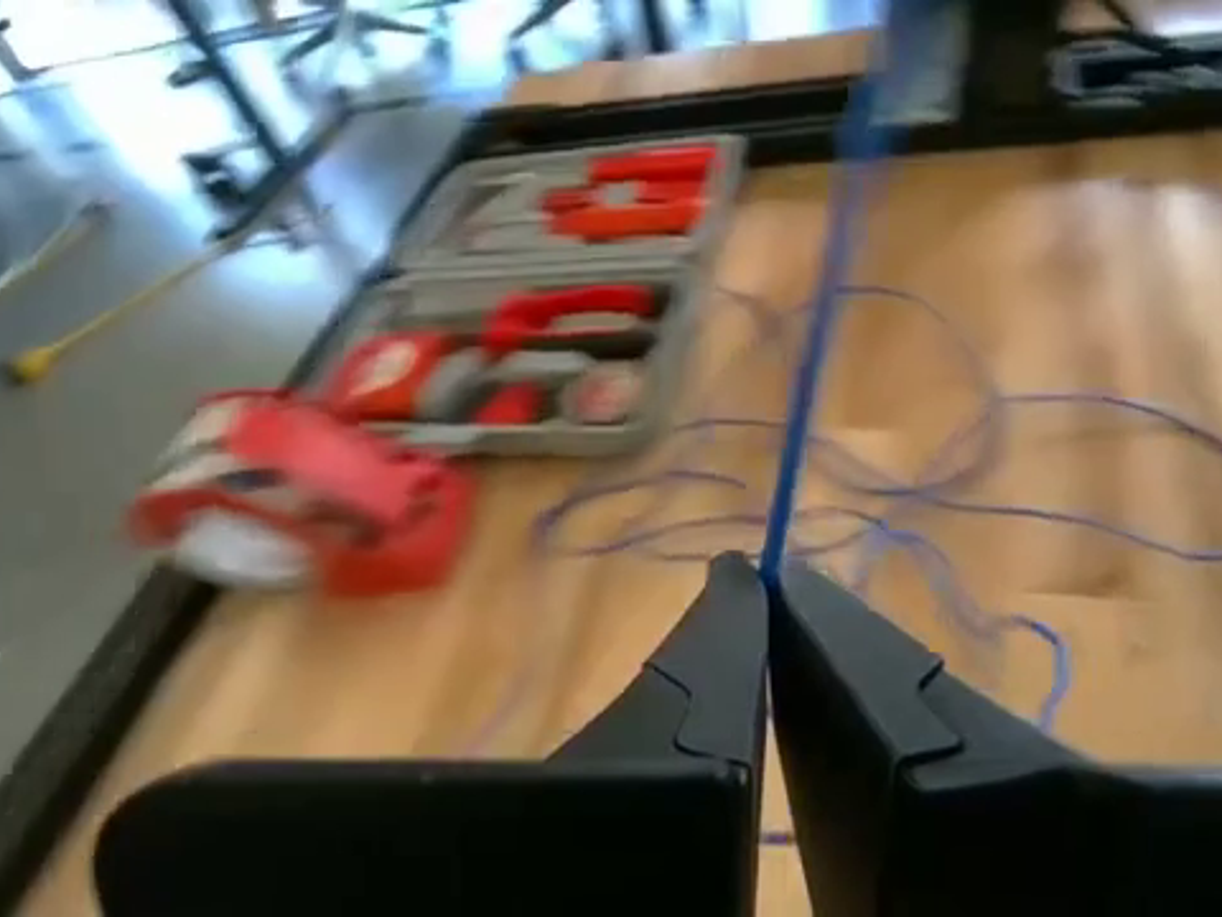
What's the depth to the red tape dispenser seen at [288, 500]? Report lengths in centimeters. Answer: 34.1
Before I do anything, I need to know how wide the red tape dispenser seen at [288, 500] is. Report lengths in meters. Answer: 0.125
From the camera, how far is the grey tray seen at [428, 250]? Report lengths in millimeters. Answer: 532
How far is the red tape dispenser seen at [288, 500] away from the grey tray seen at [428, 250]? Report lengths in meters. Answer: 0.245
